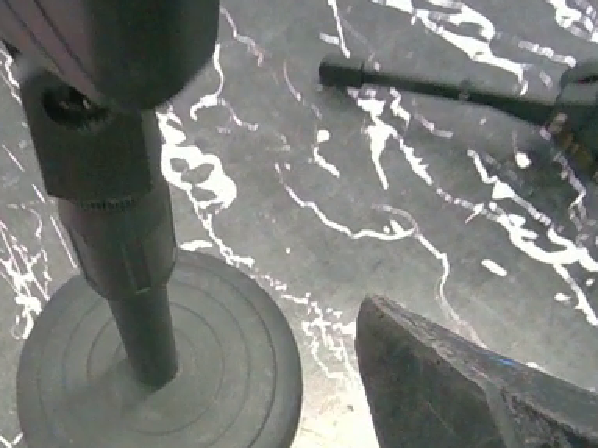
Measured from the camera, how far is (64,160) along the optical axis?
0.369 feet

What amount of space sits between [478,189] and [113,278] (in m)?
0.213

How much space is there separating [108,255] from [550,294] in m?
0.214

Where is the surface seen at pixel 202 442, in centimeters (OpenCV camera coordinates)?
(-3.4, 7.7, 23.5)

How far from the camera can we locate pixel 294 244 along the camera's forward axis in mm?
299

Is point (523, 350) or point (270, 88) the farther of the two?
point (270, 88)

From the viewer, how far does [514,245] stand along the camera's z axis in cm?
31.0

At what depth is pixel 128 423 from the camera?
0.765ft

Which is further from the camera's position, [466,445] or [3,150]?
[3,150]

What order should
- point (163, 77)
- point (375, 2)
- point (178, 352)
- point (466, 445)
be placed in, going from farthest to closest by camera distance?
1. point (375, 2)
2. point (178, 352)
3. point (466, 445)
4. point (163, 77)

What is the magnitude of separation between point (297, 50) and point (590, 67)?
0.132 metres

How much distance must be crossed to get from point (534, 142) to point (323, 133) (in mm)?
97

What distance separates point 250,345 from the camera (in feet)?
0.835

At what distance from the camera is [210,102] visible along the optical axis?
0.333m

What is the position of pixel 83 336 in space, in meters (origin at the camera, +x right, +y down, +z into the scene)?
(-0.082, 0.043, 0.248)

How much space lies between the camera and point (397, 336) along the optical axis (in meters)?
0.130

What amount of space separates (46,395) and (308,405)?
0.100 meters

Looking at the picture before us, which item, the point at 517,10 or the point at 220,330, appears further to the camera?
the point at 517,10

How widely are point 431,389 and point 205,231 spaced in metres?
0.194

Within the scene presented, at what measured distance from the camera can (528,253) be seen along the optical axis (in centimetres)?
30.9

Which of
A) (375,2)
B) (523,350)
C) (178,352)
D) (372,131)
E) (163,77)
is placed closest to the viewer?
(163,77)

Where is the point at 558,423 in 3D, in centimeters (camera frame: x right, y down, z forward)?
(2.9, 2.3, 8.5)

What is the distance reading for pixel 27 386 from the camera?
0.241 metres
